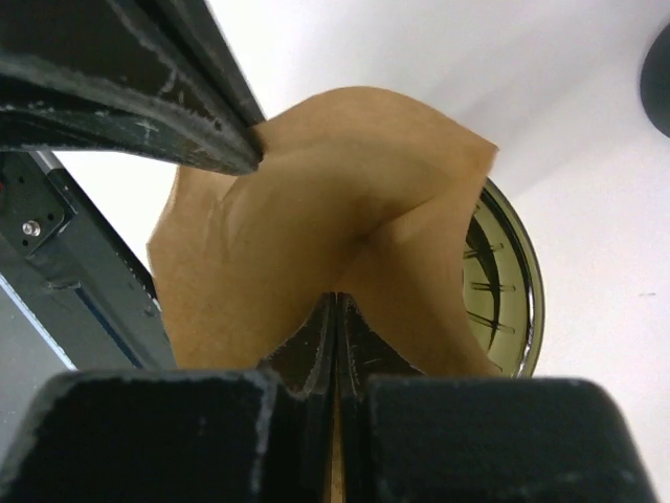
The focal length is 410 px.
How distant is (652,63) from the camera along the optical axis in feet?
0.819

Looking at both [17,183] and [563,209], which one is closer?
[563,209]

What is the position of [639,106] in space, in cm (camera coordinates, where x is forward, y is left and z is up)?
(26.1, -19.8, 9.3)

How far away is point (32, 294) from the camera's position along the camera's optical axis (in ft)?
1.264

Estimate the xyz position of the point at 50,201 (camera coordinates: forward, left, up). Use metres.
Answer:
(0.357, 0.247, 0.042)

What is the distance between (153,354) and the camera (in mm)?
377

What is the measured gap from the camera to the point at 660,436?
0.301 metres

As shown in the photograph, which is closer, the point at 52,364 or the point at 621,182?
the point at 621,182

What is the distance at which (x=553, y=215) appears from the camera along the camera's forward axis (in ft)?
0.936

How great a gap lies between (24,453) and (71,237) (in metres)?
0.397

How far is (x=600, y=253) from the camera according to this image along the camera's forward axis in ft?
0.933

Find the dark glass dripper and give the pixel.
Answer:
(503, 293)

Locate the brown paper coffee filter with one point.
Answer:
(314, 210)

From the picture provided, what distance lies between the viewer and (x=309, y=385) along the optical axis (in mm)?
70

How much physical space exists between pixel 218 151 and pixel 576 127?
0.272 m

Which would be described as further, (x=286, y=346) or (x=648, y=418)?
(x=648, y=418)

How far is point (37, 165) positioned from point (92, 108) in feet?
1.194

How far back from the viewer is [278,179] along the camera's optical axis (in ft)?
0.373

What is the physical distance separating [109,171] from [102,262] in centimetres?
8.2
